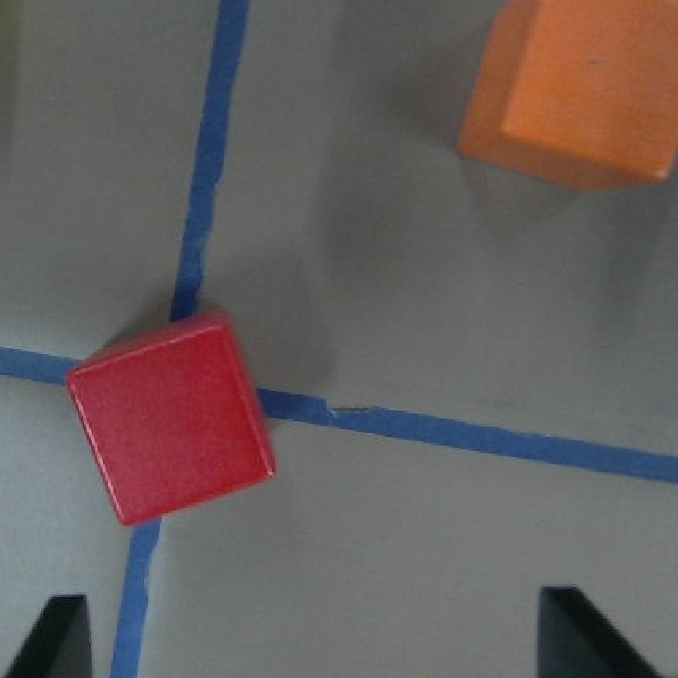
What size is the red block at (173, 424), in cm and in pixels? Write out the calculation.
Physical size: about 5.1 cm
Edges: (142, 336), (201, 500)
Apparent size = sqrt((201 - 142)^2 + (500 - 336)^2) = 174 px
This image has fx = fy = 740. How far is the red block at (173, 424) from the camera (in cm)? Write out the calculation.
Distance from the camera = focal length * physical size / apparent size = 740 * 5.1 / 174 = 21.7 cm
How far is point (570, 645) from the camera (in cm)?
12.9
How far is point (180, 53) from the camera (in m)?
0.247
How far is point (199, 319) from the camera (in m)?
0.233
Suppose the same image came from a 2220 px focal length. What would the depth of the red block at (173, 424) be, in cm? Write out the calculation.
Distance from the camera = focal length * physical size / apparent size = 2220 * 5.1 / 174 = 65.1 cm
